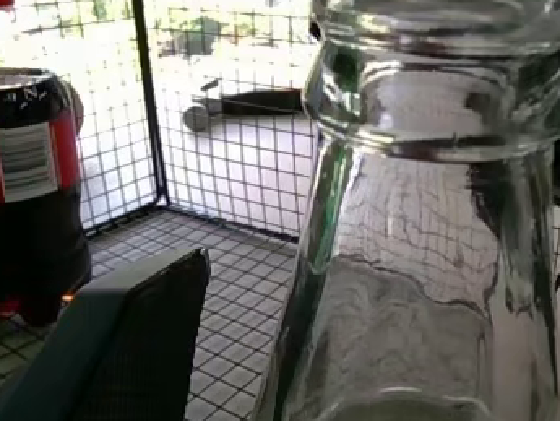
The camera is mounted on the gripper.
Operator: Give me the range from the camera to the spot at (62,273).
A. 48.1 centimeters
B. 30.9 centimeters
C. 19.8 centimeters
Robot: B
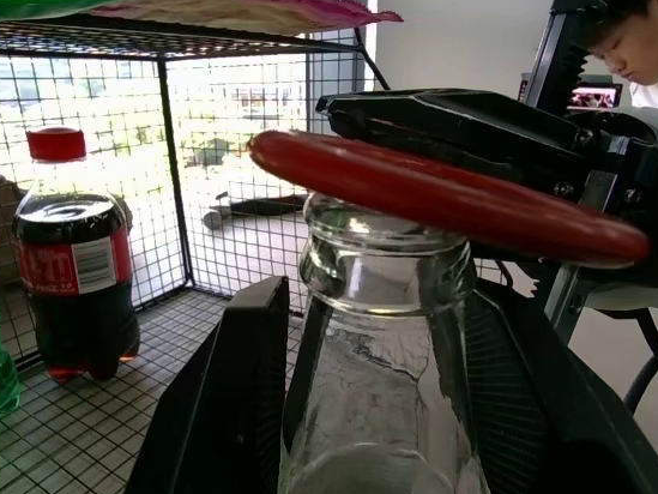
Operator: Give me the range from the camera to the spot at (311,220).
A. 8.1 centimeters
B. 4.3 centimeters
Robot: A
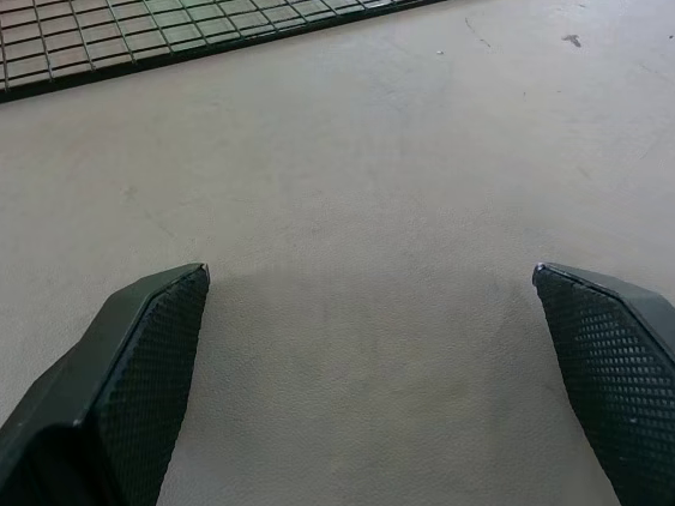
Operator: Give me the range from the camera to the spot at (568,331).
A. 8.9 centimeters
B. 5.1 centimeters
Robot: A
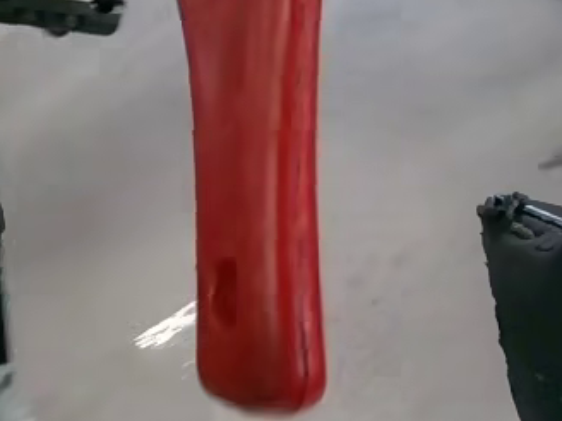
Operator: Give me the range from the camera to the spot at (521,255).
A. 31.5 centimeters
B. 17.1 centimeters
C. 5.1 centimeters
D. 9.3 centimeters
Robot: D
